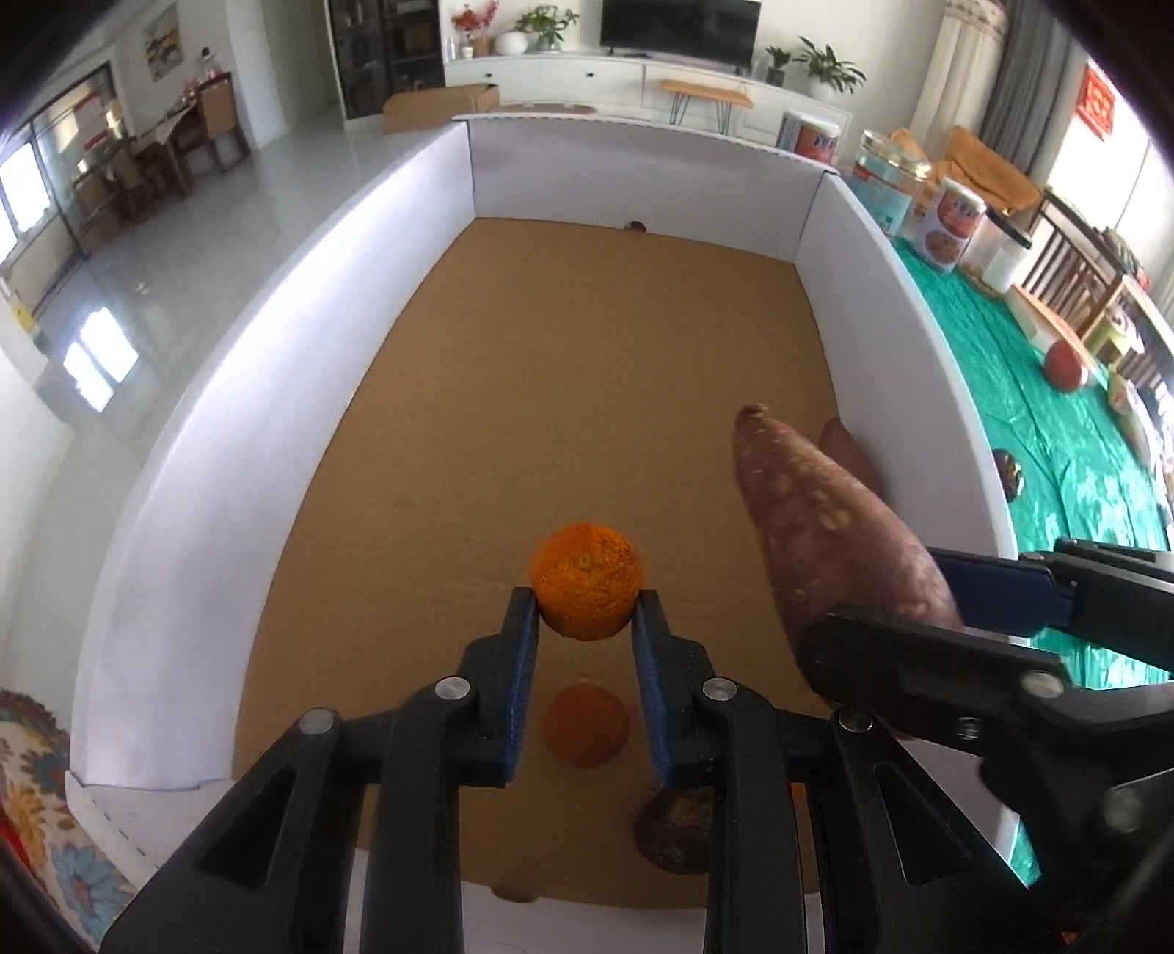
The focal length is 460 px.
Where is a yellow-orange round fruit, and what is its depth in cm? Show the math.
Location: (585, 574)
Edge pixels: (570, 526), (606, 638)
Apparent size = sqrt((606 - 570)^2 + (638 - 526)^2) = 118 px
True size: about 3.1 cm
Depth = focal length * true size / apparent size = 460 * 3.1 / 118 = 12.1 cm
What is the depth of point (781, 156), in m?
0.247
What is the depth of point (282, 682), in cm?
16.1
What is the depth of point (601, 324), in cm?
27.0
